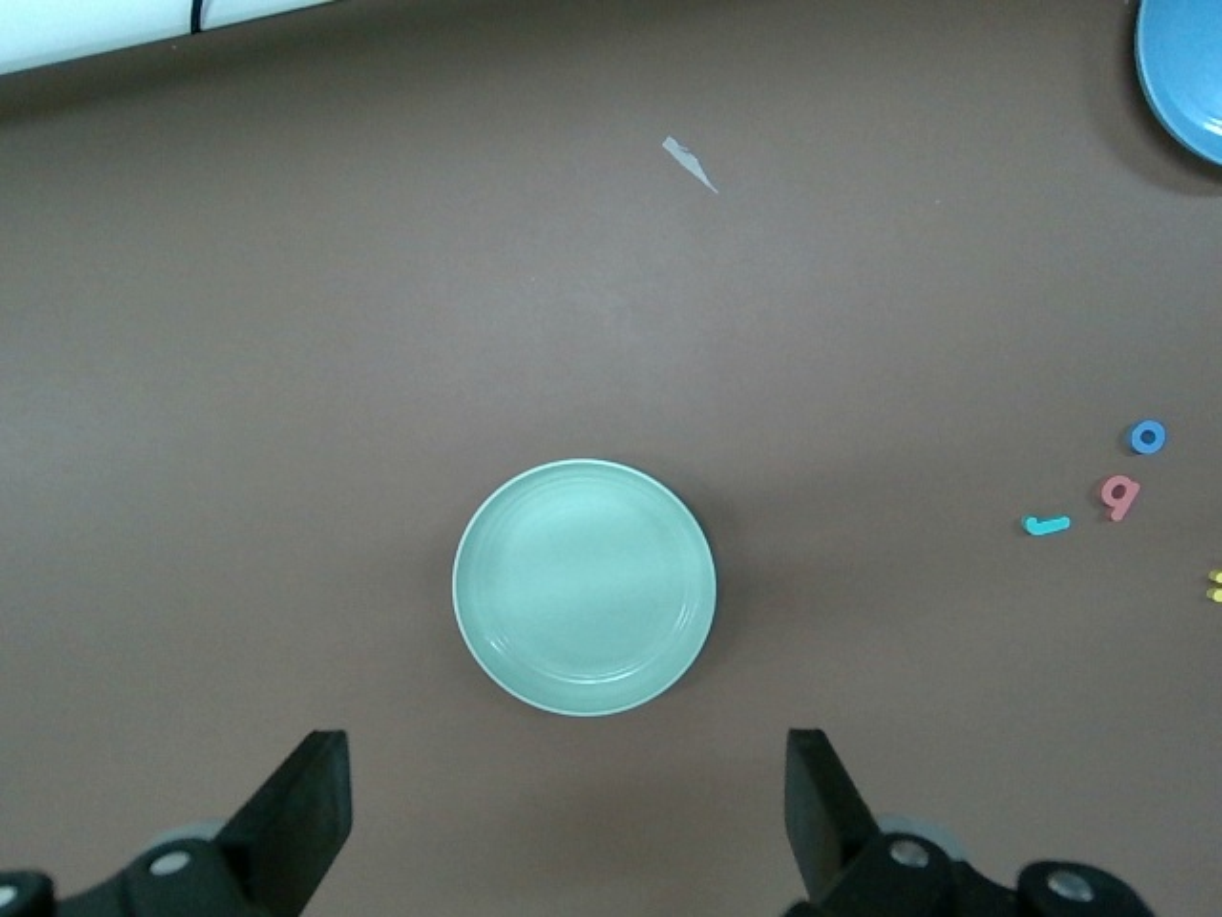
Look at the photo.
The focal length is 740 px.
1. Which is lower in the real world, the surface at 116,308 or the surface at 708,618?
surface at 116,308
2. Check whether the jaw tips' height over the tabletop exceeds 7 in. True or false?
true
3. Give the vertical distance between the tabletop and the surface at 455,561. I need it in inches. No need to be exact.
1
